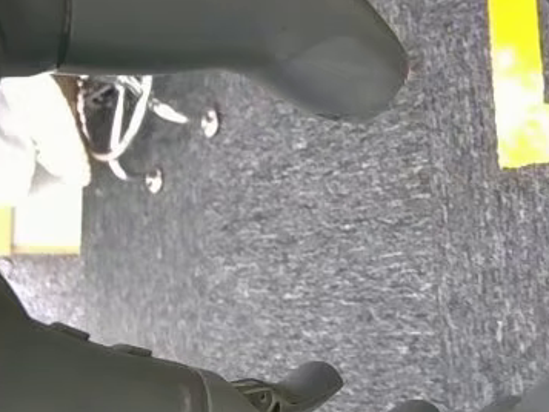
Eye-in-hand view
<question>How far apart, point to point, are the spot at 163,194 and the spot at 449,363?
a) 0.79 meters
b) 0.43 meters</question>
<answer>a</answer>
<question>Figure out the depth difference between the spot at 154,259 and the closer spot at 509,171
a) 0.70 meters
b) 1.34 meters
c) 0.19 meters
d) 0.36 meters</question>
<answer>a</answer>
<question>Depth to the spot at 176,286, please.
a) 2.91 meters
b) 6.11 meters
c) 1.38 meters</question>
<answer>c</answer>
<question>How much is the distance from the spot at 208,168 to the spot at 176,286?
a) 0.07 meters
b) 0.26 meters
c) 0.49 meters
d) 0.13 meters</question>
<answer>b</answer>
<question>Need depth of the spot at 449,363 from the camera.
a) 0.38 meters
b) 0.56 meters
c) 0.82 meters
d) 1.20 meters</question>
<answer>c</answer>
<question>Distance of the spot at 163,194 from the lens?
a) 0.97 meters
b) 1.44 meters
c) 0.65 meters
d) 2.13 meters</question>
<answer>b</answer>
